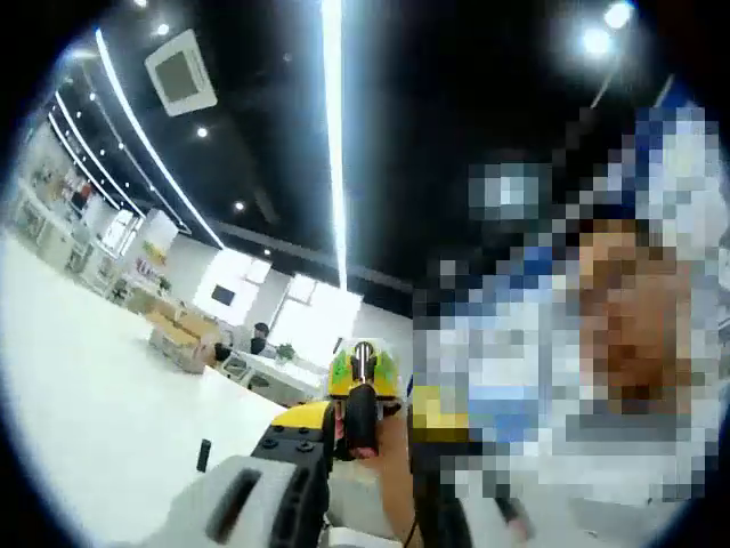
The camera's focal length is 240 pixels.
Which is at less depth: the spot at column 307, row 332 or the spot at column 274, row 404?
The spot at column 274, row 404.

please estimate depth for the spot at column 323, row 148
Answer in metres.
2.29 m.

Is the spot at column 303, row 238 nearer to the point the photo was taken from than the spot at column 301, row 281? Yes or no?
Yes.

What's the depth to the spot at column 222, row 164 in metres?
2.72 m.

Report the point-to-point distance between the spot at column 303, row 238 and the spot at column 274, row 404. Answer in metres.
3.72 m.

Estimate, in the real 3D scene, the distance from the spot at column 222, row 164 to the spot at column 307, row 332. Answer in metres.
3.58 m.

